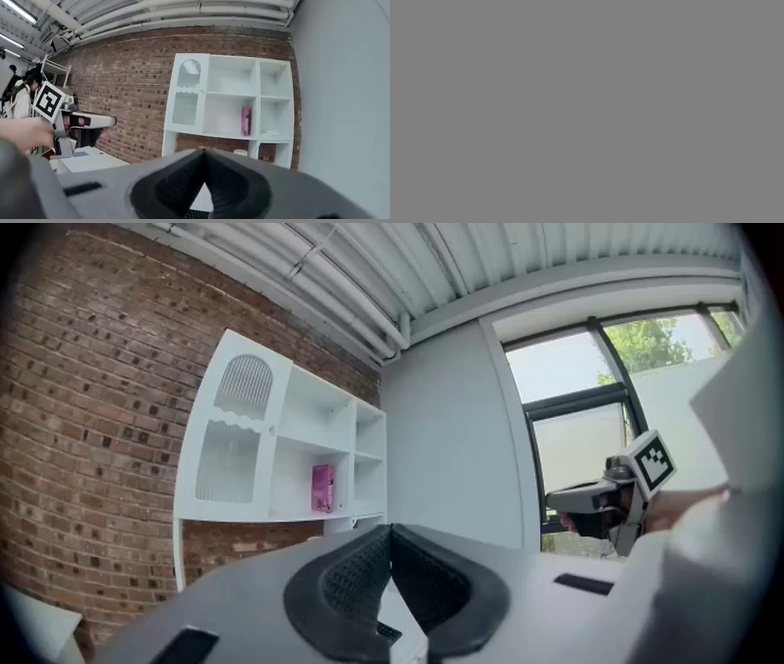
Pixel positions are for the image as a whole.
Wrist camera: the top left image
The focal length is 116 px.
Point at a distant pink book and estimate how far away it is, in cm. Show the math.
Position in the image: (246, 121)
Edges: (246, 106), (246, 136)
Size in pixels = 136 - 106 = 30 px
Actual size: about 23.4 cm
Distance = focal length * actual size / size in pixels = 116 * 23.4 / 30 = 90.5 cm
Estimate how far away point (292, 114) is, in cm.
79.1
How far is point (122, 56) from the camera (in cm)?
140.5
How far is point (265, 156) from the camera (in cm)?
98.8
